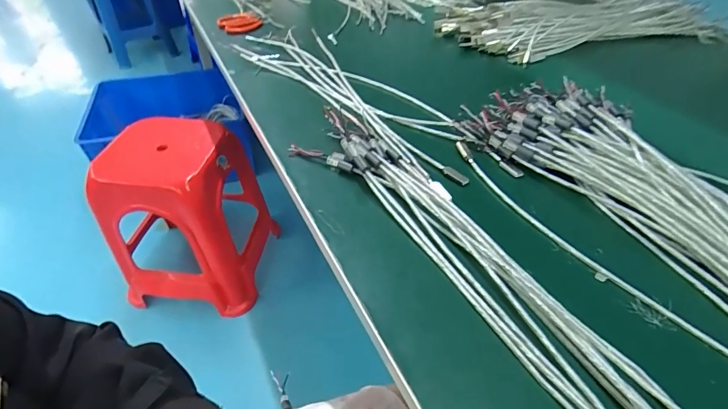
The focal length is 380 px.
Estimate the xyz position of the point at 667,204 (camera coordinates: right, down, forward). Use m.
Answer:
(0.287, 0.000, 0.359)

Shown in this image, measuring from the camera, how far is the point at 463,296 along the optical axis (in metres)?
0.319

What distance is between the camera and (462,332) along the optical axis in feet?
0.975

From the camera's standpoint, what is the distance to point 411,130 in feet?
1.683

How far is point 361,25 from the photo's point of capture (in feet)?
2.667

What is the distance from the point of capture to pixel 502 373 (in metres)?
0.278

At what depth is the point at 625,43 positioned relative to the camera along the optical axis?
70.6cm

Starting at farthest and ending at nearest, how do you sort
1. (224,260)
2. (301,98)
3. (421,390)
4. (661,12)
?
(224,260)
(661,12)
(301,98)
(421,390)

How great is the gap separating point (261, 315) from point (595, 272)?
1.279m

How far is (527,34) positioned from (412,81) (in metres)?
0.292

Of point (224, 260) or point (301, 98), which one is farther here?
point (224, 260)

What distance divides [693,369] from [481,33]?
60.9 cm

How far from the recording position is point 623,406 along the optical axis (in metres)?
0.254

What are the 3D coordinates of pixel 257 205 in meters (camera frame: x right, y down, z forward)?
(-0.400, 0.004, 1.428)

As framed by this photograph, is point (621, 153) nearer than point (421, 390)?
No

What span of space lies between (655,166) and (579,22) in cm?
44.8

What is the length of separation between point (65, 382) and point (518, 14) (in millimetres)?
822

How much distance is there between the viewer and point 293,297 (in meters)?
1.414

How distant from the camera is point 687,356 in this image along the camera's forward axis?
288mm

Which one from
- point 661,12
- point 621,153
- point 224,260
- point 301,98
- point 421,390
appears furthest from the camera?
point 224,260

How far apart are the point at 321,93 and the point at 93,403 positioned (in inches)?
18.28

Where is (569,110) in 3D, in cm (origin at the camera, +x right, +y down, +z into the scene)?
(25.0, -11.5, 46.3)

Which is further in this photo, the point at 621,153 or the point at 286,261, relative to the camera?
the point at 286,261
